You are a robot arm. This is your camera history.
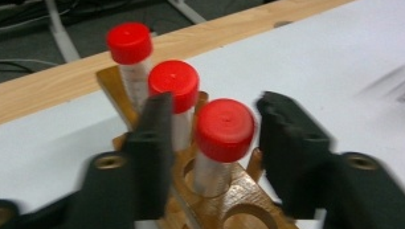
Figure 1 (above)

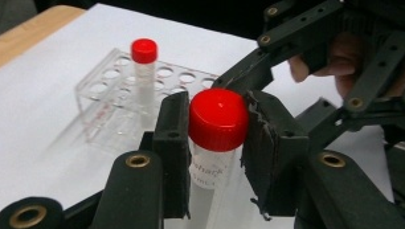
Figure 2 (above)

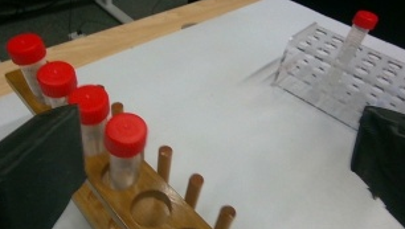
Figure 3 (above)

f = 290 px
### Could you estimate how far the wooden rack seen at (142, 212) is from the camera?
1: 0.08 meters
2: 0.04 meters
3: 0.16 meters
3

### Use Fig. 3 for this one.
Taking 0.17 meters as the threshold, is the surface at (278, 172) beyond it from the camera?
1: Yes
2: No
1

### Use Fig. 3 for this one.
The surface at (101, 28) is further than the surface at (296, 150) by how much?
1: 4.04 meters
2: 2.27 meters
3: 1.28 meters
3

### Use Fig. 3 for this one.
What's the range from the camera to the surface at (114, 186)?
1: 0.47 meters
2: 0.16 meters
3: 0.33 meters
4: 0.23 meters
2

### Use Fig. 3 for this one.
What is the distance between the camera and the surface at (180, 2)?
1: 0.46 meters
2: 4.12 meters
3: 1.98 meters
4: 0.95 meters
3

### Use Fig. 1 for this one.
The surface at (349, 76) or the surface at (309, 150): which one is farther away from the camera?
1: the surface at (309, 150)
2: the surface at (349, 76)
2

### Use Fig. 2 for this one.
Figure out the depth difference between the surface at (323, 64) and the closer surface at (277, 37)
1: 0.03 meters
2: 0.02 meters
1

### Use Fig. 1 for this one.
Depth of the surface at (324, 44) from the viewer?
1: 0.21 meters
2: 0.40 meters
2

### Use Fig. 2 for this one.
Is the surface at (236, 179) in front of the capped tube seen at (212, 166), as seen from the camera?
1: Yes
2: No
2

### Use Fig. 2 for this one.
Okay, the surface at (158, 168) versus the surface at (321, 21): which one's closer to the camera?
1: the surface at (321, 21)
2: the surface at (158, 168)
2

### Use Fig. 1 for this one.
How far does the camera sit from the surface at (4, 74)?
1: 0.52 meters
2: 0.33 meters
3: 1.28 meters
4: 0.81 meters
3

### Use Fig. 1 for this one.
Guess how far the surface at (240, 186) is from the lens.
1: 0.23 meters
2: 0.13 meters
2

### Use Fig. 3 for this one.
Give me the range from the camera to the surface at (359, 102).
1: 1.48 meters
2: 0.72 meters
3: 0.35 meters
3

